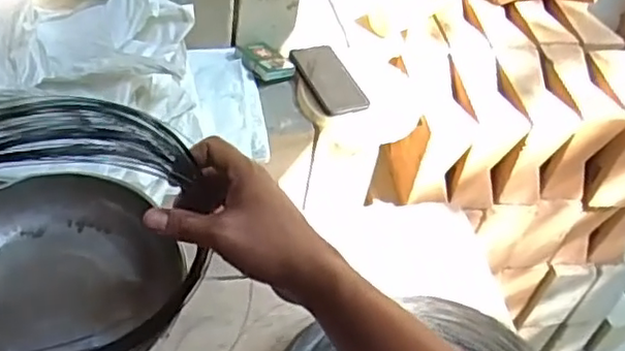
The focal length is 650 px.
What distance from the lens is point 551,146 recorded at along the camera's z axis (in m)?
1.14

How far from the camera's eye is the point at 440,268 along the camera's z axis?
3.478ft

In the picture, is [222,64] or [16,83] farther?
[222,64]

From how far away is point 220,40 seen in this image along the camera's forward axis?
3.568 ft

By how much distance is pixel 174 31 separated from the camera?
899mm

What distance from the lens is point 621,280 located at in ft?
5.04

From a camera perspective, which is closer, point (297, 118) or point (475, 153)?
point (297, 118)

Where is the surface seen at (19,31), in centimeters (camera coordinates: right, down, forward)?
(-38.5, -18.9, 81.1)

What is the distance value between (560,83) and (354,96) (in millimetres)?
388

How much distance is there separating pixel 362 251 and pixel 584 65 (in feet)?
1.74

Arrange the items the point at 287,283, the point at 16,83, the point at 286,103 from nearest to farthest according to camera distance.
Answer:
the point at 287,283
the point at 16,83
the point at 286,103

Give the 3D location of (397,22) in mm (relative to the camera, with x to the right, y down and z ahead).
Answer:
(154, -283, 1213)

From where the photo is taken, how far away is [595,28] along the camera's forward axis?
1.30 meters

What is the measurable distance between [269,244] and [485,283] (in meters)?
0.65

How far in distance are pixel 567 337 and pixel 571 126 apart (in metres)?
0.75

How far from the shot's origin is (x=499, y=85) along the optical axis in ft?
3.80

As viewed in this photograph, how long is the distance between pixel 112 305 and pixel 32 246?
0.369 ft

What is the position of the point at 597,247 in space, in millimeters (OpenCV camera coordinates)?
(571, 143, 1414)

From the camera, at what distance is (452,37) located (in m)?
1.23

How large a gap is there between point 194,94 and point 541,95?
0.59 meters

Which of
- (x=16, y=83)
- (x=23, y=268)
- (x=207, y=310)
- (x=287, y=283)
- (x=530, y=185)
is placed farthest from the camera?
(x=530, y=185)

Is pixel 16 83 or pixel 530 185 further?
pixel 530 185

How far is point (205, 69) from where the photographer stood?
3.420ft
